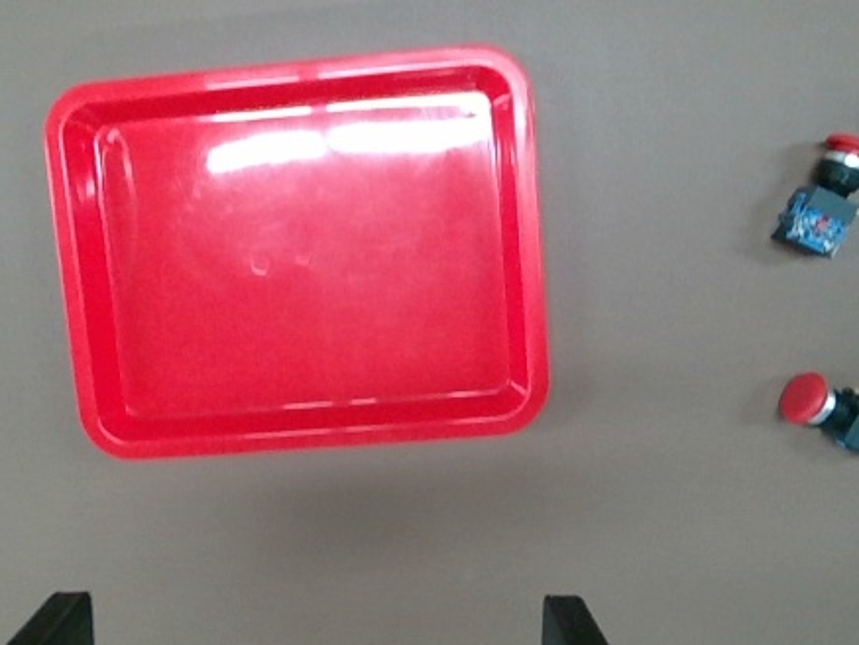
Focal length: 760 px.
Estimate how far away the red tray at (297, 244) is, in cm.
52.2
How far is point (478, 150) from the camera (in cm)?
53.5
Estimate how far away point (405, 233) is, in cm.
54.5
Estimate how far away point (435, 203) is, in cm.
54.1
